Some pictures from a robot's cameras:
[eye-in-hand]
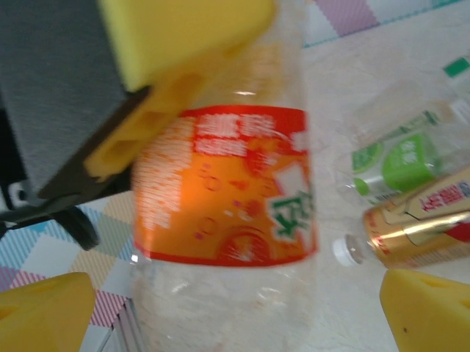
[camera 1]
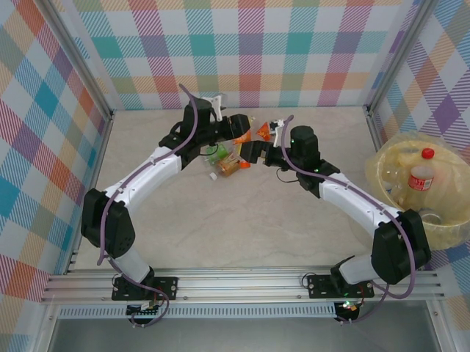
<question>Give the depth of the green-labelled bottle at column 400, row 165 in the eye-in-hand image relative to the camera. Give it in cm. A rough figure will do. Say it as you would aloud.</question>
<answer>Twenty-nine centimetres.</answer>
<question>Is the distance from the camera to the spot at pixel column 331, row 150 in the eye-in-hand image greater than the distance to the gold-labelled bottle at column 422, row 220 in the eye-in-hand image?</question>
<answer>Yes.</answer>
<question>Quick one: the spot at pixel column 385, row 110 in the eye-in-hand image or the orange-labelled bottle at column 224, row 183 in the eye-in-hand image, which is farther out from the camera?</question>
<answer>The spot at pixel column 385, row 110 in the eye-in-hand image.</answer>
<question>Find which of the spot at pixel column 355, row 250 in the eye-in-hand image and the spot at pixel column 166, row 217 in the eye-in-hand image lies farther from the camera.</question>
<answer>The spot at pixel column 355, row 250 in the eye-in-hand image.</answer>
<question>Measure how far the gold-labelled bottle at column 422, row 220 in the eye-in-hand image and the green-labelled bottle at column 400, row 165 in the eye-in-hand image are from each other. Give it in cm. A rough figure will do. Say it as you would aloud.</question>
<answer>Seven centimetres.</answer>
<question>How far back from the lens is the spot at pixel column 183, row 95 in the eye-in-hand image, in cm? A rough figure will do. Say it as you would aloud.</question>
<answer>Seven centimetres.</answer>
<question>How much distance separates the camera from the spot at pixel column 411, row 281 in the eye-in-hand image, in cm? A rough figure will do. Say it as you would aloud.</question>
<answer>Eight centimetres.</answer>
